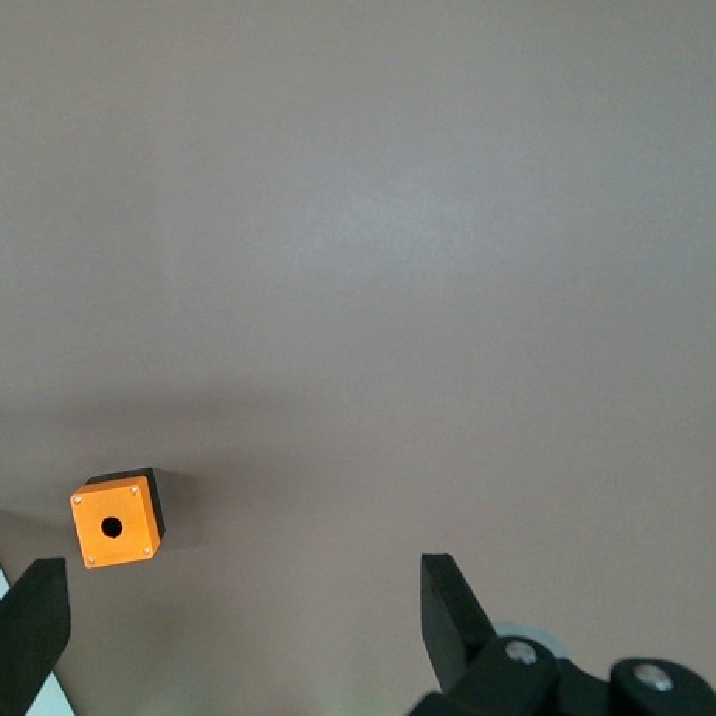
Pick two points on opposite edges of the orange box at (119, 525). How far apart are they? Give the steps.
Physical size ≈ 8.7 cm
Edge pixels: (111, 475), (125, 561)
Size in the image = √((125 - 111)² + (561 - 475)²) = 87 px
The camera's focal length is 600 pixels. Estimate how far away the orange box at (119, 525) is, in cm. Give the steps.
Depth = focal length · physical size / size in the image = 600 · 8.7 / 87 = 60.0 cm
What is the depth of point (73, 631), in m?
0.68
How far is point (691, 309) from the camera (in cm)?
63.1
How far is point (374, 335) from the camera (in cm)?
63.9
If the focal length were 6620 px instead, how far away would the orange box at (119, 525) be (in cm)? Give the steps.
Depth = focal length · physical size / size in the image = 6620 · 8.7 / 87 = 662.0 cm
